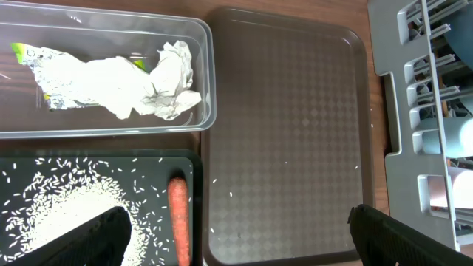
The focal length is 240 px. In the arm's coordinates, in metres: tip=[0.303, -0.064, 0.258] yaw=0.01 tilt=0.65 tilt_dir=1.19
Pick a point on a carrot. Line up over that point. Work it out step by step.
Carrot: at (176, 187)
Spot straight below the gripper: (185, 180)
Gap right in the image ≈ -0.014 m
Gap up in the image ≈ -0.007 m
Image right, in the arm's axes = (cos(yaw), sin(yaw)) = (cos(0.01), sin(0.01)) = (1.000, 0.010)
Image up, in the arm's axes = (-sin(yaw), cos(yaw)) = (-0.010, 1.000)
Move = gap right × image right + gap up × image up = -0.014 × (1.000, 0.010) + (-0.007) × (-0.010, 1.000) = (-0.014, -0.007) m
New position = tip + move = (0.303, -0.064) + (-0.014, -0.007) = (0.289, -0.071) m
Distance to move = √((-0.014)² + (-0.007)²) = 0.016 m
Lined up before the move (within 0.02 m)? 0.016 < 0.02, so yes
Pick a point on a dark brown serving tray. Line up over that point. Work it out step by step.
Dark brown serving tray: at (286, 141)
Spot straight below the gripper: (185, 180)
Gap right in the image ≈ 0.162 m
Gap up in the image ≈ 0.063 m
Image right, in the arm's axes = (cos(yaw), sin(yaw)) = (cos(0.01), sin(0.01)) = (1.000, 0.010)
Image up, in the arm's axes = (-sin(yaw), cos(yaw)) = (-0.010, 1.000)
Move = gap right × image right + gap up × image up = 0.162 × (1.000, 0.010) + 0.063 × (-0.010, 1.000) = (0.161, 0.065) m
New position = tip + move = (0.303, -0.064) + (0.161, 0.065) = (0.464, 0.001) m
Distance to move = √(0.161² + 0.065²) = 0.174 m
Lined up before the move (within 0.02 m)? 0.174 ≥ 0.02, so no
